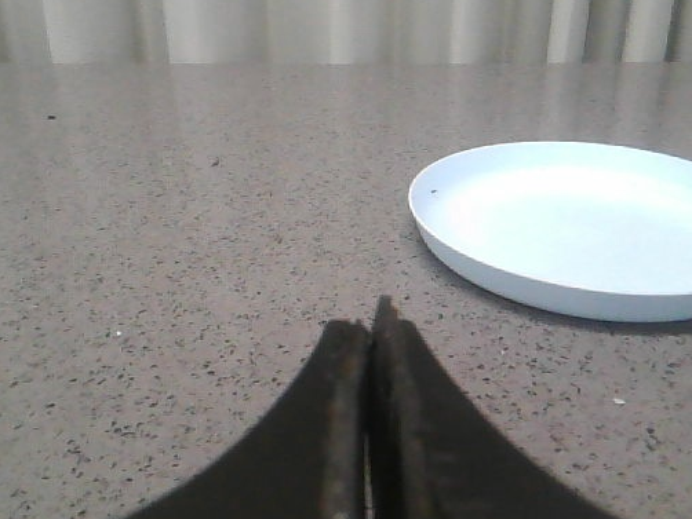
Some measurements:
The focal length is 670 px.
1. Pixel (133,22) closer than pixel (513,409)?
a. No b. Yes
a.
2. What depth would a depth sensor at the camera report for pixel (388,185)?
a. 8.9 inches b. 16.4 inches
b.
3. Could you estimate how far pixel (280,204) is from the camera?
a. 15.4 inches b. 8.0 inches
a.
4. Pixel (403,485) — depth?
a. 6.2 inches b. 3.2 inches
b.
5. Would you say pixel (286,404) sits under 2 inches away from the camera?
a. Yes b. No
b.
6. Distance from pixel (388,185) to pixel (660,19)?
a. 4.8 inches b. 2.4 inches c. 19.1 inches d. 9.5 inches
c.
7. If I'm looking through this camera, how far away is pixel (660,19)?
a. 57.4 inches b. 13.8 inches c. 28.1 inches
c.
